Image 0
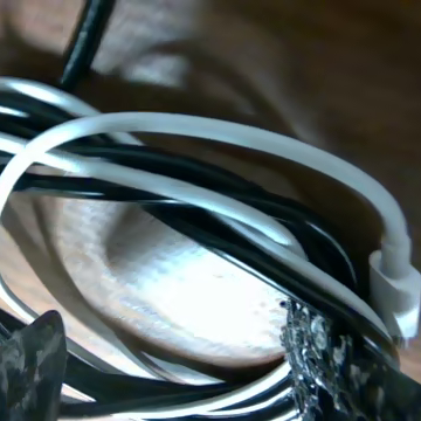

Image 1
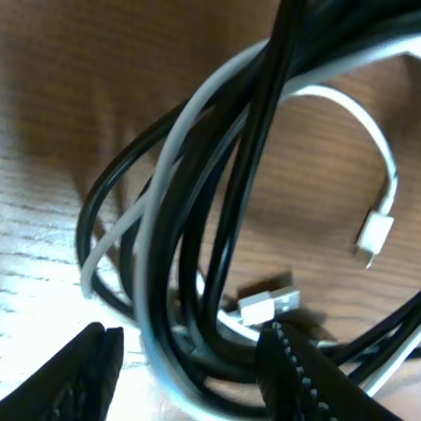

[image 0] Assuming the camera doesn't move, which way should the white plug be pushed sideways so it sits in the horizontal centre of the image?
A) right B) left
B
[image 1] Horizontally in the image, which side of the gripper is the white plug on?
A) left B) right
B
